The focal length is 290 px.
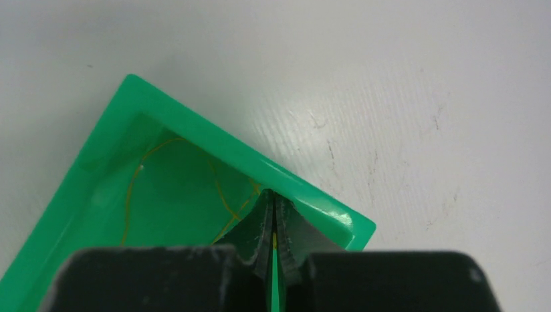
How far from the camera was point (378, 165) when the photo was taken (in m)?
0.214

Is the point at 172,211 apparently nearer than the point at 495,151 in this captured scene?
Yes

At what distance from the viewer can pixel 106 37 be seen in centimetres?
16.3

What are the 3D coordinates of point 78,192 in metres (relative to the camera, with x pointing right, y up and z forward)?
(-0.073, -0.014, 0.105)

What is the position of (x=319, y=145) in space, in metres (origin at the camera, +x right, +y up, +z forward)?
(0.030, 0.007, 0.201)

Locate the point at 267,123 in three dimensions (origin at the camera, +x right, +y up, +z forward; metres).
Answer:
(-0.006, 0.022, 0.190)

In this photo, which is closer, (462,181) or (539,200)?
(462,181)

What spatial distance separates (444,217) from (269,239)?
209 millimetres

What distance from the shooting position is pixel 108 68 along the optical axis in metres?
0.165

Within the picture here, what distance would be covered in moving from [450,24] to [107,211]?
0.884 feet

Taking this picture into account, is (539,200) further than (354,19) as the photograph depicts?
Yes

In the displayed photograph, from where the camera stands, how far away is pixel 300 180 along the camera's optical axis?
12.2 cm

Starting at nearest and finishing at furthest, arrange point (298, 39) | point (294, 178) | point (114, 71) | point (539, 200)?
point (294, 178)
point (114, 71)
point (298, 39)
point (539, 200)

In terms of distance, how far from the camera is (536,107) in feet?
0.792

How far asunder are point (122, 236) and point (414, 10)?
0.820ft

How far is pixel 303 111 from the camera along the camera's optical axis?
0.195 metres

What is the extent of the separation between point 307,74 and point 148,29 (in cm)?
10.1

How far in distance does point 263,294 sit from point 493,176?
26.7cm

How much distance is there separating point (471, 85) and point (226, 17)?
0.630ft

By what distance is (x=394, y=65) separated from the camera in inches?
8.09

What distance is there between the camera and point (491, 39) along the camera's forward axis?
0.222 metres

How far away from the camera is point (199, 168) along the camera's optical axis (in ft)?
0.598

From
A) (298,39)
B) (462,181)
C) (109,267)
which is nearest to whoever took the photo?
(109,267)
